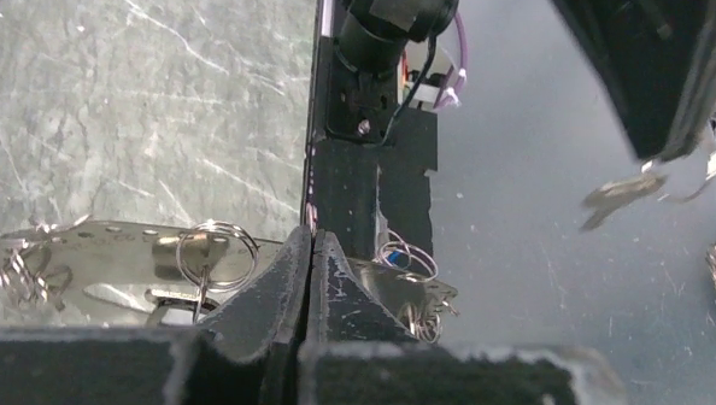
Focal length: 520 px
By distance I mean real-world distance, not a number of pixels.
Can you estimate how far point (0,238) is from point (644,15)?
Around 40.1 cm
Can you estimate how far point (42,93) is from point (177,11)?
Around 14.5 cm
Can you estimate how far point (234,112) is from point (125,109)?
Around 9.1 cm
distance camera point (0,238)
Around 35.6 cm
Check: point (644,15) nearer than 6.7 cm to camera?
No
Compute the depth of point (177,11) in camera coordinates.
Around 48.3 cm
